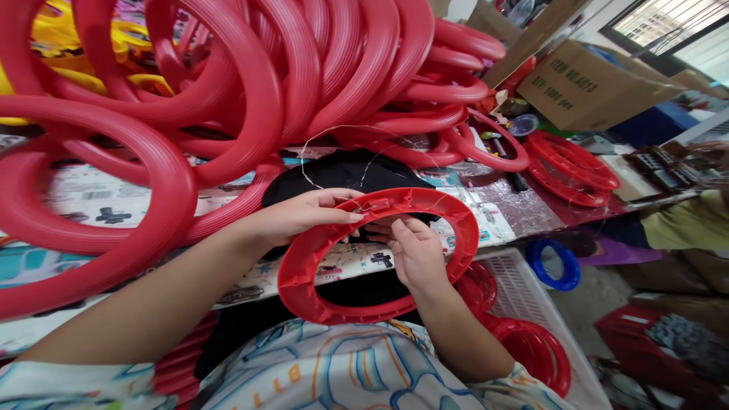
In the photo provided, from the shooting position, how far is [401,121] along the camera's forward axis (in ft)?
1.000

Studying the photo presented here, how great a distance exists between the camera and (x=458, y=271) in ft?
0.999

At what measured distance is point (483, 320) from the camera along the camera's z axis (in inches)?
29.43

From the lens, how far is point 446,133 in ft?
1.258

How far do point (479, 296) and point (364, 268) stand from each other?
2.433 ft

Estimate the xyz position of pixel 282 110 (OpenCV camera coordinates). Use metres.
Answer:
(-0.107, -0.156, 0.229)

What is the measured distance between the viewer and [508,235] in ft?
1.204

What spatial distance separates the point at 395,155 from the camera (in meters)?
0.347

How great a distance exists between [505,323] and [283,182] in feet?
3.492

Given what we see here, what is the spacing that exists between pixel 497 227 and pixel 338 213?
34.8 cm

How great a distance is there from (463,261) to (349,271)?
189 millimetres

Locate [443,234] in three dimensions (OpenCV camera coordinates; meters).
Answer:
(0.134, 0.069, 0.329)

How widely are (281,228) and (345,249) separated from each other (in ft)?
0.419

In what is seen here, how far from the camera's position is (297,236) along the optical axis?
190 millimetres

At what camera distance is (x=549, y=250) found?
1076mm

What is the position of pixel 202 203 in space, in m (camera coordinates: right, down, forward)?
(-0.238, -0.003, 0.262)

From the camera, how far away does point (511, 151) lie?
46.7 centimetres
